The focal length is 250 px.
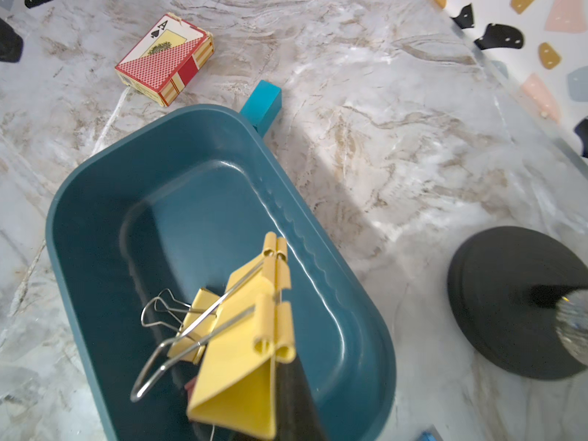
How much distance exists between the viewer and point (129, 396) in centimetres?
15.3

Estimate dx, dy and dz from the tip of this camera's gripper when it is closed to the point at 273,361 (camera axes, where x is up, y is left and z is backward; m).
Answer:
(0.016, 0.000, 0.031)

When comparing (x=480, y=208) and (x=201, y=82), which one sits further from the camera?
(x=201, y=82)

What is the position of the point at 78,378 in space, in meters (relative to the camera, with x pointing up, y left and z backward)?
(-0.123, 0.180, -0.197)

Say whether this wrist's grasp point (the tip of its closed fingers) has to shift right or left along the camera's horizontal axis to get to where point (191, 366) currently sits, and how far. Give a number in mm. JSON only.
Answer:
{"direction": "left", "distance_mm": 79}

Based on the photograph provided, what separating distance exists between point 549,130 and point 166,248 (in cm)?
40.4

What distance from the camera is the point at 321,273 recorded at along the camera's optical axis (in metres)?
0.210

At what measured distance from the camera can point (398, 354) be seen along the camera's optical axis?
20.8 cm

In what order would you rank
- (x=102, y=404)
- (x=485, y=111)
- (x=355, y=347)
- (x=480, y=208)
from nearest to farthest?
(x=102, y=404) < (x=355, y=347) < (x=480, y=208) < (x=485, y=111)

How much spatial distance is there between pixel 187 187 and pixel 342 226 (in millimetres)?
155

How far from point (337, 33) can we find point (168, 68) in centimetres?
20.4

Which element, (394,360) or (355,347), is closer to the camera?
(394,360)

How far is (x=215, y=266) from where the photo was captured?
22.0cm

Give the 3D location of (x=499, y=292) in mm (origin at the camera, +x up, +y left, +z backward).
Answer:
(-53, -162, -207)

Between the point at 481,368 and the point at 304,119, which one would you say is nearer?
the point at 481,368

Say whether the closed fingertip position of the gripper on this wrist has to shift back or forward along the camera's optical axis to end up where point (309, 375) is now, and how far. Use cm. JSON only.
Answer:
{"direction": "forward", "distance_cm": 10.3}

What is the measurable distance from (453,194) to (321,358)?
189 millimetres

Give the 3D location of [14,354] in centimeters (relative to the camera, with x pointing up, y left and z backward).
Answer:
(-10.8, 24.1, -20.0)

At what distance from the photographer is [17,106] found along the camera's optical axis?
270 mm

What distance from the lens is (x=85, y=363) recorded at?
5.54 inches

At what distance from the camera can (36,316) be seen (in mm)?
208

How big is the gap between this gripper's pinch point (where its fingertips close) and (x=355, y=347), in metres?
0.123

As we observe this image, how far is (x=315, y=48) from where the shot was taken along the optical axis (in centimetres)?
29.8

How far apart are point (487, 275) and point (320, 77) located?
0.244 meters

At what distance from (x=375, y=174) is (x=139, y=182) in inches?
8.82

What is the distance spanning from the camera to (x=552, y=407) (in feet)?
0.658

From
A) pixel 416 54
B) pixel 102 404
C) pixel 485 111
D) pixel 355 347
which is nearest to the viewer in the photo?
pixel 102 404
